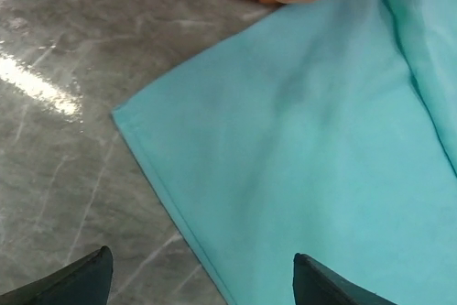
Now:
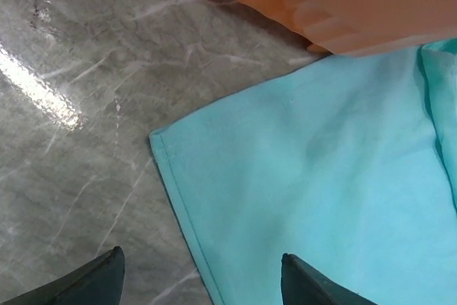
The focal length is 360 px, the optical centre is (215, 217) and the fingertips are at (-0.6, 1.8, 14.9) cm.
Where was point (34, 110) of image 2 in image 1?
out of view
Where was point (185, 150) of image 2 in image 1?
[149, 120]
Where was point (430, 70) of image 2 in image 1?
[395, 5]
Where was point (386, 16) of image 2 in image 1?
out of view
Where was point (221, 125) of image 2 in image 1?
[181, 91]
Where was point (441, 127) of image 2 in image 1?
[414, 62]
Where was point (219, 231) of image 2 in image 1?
[195, 193]
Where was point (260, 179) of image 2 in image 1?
[229, 138]
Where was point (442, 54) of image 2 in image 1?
out of view
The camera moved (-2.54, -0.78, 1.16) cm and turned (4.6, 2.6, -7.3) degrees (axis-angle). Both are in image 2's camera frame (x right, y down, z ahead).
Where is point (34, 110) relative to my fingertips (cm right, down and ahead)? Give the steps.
Match in image 1: out of view, so can't triangulate
Estimated depth ≈ 16.8 cm
Right of the camera ≈ -8.6 cm
Down from the camera ≈ -5.1 cm
Offset = (right, down, depth) - fingertips = (-8.6, -5.1, 16.8) - (-0.6, 1.8, 14.9) = (-8.0, -6.9, 1.9) cm
Is that point where the fingertips would close? no
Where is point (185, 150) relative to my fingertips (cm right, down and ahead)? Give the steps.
Match in image 1: (149, 120)
Lens distortion: small
Corrected for the turn = (149, 120) rotated by (-4.6, -2.6, 7.3) degrees = (144, 141)
Disparity in x = 144 - 185 = -41 px
Pixels from centre = 144 - 215 = -71 px
Depth = (focal length · move right - pixels from centre · move ahead) / disparity = (360 · (-2.54) - (-71) · 1.16) / (-41) = (-914.4 - (-82.36)) / (-41) = -832.04 / (-41) = 20.3 cm
Right of the camera = (x - centre x) · depth / focal length = (185 - 215) · 20.3 / 360 = -1.7 cm
Down from the camera = (y - centre y) · depth / focal length = (150 - 217) · 20.3 / 360 = -3.8 cm
Offset = (right, down, depth) - fingertips = (-1.7, -3.8, 20.3) - (-0.6, 1.8, 14.9) = (-1.1, -5.6, 5.4) cm
Is that point where the fingertips would close? no
